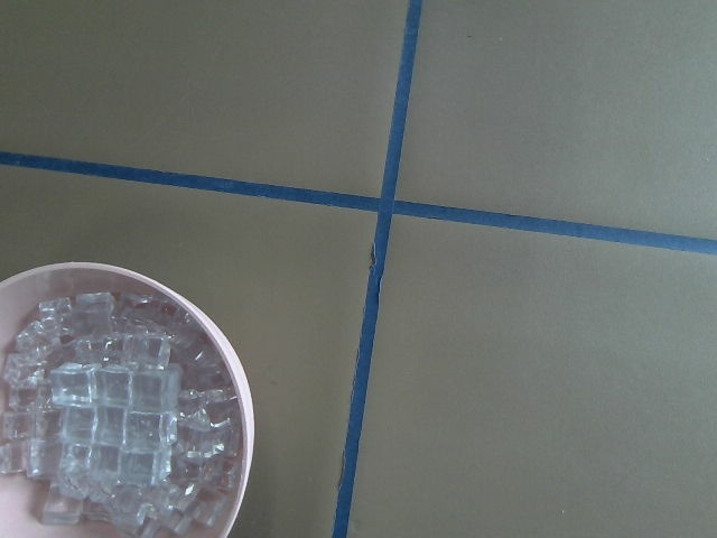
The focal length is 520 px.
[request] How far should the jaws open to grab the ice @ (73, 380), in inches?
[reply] About 1.1 inches
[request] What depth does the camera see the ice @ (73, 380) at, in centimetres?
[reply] About 32.9 centimetres
